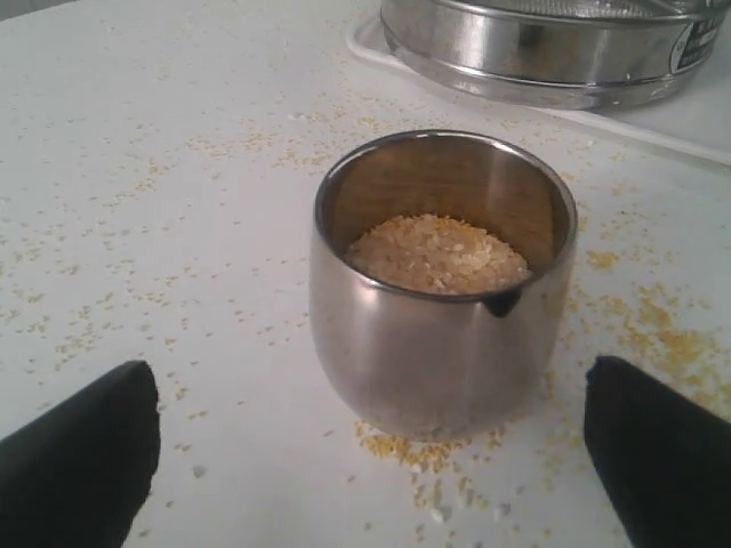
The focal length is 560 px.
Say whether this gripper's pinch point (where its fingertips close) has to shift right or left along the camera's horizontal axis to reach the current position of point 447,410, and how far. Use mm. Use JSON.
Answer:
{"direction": "right", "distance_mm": 21}

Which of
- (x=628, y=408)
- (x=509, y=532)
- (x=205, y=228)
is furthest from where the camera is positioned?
(x=205, y=228)

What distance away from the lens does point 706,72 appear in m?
0.339

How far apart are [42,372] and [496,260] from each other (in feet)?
0.526

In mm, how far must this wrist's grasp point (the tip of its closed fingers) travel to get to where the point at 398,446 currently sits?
66

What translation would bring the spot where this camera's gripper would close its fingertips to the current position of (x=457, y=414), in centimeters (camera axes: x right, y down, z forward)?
(2.4, 1.4, 3.4)

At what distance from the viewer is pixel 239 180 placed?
276 mm

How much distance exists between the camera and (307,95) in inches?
13.13

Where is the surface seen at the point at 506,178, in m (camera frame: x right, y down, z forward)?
(0.043, -0.021, 0.168)

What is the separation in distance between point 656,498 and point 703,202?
0.676 ft

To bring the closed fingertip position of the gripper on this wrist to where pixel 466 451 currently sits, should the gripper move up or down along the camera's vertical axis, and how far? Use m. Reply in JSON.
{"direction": "down", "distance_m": 0.031}

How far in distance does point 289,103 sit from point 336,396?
19.5 centimetres

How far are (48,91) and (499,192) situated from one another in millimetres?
294

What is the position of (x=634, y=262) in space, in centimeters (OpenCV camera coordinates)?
(11.2, 0.5, 23.4)

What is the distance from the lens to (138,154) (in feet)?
0.959

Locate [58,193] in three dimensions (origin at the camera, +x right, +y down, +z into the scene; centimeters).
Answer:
(-14.5, -2.6, 27.0)

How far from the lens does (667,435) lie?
91 millimetres

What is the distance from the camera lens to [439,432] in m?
0.160

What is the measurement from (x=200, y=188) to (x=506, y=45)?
0.538ft

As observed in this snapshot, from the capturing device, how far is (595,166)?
281 mm

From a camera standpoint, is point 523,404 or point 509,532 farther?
point 523,404

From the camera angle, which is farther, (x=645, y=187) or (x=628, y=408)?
(x=645, y=187)

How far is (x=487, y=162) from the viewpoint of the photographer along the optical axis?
17.0 centimetres

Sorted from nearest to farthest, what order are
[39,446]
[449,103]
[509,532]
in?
[39,446] → [509,532] → [449,103]

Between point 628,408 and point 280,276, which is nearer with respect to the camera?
point 628,408

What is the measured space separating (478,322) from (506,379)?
0.092ft

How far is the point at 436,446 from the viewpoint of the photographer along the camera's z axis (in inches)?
7.00
